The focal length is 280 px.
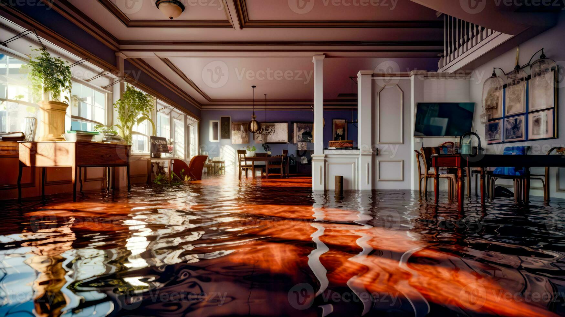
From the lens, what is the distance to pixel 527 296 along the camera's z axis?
44.2 inches

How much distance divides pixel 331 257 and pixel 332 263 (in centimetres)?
8

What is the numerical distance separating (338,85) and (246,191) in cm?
609

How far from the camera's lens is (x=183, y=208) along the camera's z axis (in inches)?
124

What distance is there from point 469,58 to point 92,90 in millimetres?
7298

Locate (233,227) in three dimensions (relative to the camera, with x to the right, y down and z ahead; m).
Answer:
(-0.40, 0.57, 2.26)

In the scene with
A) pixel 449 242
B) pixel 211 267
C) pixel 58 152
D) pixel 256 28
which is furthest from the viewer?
pixel 256 28

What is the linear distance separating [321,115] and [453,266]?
15.1 ft

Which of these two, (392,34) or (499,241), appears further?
(392,34)

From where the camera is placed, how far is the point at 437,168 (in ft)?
11.7

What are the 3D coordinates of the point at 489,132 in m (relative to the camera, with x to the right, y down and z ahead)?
(3.89, -0.49, 5.16)

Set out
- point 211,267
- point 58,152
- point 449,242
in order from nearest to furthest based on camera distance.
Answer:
point 211,267 < point 449,242 < point 58,152

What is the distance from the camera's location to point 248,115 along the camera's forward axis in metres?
12.2

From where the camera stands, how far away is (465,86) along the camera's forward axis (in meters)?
5.73

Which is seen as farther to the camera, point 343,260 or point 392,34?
point 392,34

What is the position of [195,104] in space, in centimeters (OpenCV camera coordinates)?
(-355, -220, 1125)

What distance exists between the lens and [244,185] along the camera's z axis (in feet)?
21.1

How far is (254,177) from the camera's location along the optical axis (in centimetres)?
912

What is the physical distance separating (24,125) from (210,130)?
27.0 feet

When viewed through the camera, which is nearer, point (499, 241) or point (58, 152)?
point (499, 241)

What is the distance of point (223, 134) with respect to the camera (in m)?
12.2

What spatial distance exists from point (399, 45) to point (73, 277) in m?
6.31

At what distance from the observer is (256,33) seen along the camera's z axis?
548 centimetres
